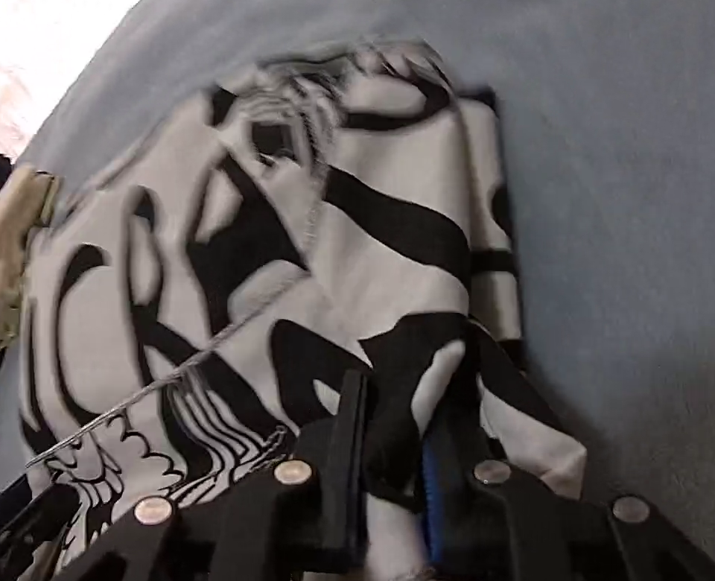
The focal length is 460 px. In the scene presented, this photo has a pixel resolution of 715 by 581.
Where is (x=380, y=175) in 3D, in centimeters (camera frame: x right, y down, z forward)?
(0.7, -3.5, 13.5)

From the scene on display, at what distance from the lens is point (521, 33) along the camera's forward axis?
155mm

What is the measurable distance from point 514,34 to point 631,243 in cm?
10.6

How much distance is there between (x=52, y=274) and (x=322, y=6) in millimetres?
251

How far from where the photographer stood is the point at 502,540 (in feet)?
0.20

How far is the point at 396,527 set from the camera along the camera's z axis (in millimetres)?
76

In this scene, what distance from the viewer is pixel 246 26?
35.5cm

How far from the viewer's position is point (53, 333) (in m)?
0.19

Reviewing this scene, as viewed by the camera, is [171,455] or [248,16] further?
[248,16]

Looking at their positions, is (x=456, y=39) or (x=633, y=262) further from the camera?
(x=456, y=39)

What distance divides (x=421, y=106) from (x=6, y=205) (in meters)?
0.64

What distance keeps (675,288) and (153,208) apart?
19.0cm

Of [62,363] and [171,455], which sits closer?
[171,455]

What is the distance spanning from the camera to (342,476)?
8.0cm

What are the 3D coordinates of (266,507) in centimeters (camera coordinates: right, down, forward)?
(-1.5, 3.5, 6.7)

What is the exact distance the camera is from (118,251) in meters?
0.18

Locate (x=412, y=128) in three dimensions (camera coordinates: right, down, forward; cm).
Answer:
(1.8, -5.2, 14.0)

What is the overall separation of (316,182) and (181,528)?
10.9 cm

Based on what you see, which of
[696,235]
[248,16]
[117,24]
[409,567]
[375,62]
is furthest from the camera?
[117,24]

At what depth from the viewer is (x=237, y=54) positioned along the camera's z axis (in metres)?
0.33

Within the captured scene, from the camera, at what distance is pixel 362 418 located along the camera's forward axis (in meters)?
0.09

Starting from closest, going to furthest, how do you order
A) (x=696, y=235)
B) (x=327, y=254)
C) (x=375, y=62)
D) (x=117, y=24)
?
(x=696, y=235) < (x=327, y=254) < (x=375, y=62) < (x=117, y=24)

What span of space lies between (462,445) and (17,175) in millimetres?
736
